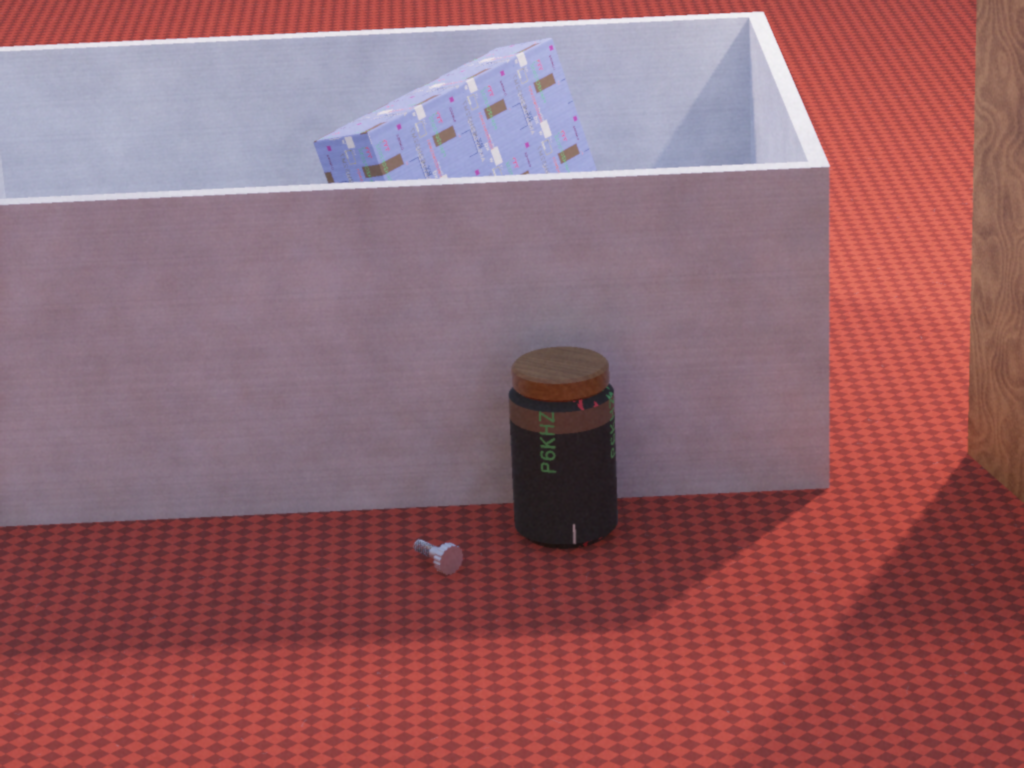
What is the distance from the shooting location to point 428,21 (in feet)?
9.86

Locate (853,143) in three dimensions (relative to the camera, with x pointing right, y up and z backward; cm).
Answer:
(31.3, 22.1, -251.0)

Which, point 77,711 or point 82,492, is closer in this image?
point 77,711

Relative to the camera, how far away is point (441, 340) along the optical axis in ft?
5.74

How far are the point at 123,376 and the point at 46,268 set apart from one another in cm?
8.6

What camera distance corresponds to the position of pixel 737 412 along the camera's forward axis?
177.2cm

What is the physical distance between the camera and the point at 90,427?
5.798ft

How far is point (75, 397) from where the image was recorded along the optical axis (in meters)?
1.76

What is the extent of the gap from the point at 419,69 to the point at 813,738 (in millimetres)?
774

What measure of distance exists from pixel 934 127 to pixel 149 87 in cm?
81.4

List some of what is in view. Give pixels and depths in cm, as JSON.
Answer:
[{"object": "jar", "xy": [563, 447], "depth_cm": 169.1}]

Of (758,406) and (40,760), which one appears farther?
(758,406)

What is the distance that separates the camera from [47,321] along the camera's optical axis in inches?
68.51

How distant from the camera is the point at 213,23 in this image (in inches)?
119.60

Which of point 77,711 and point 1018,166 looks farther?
point 1018,166

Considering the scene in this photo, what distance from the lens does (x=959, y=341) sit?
2.03 meters

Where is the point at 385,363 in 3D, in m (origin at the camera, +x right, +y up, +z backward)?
(-0.081, 0.013, -1.755)

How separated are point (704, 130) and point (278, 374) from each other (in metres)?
0.50
